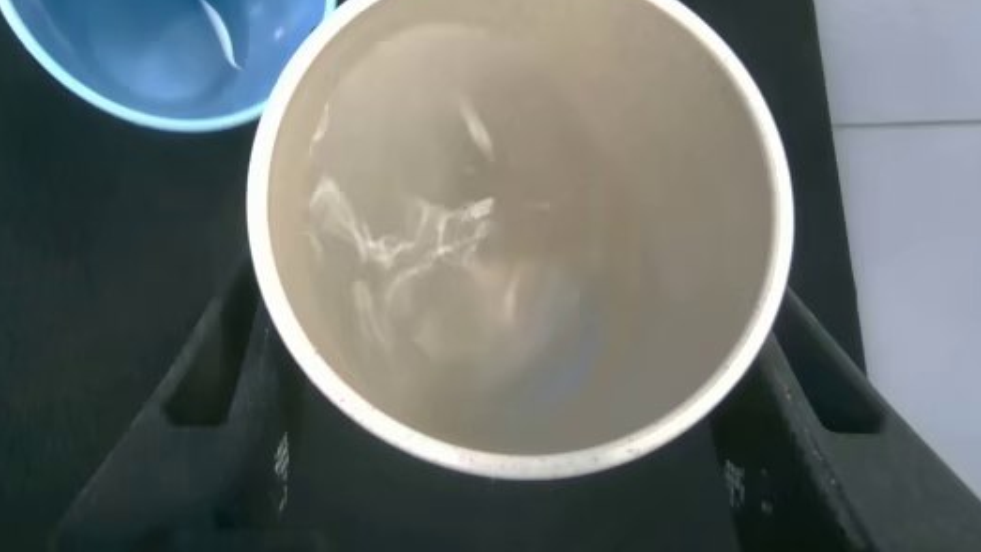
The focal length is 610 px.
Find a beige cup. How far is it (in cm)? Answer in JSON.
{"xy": [520, 199], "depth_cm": 12.5}
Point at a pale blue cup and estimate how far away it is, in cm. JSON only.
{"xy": [162, 12], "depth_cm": 23.1}
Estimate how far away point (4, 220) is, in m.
0.218
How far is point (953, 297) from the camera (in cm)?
44.1
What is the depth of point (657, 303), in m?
0.104
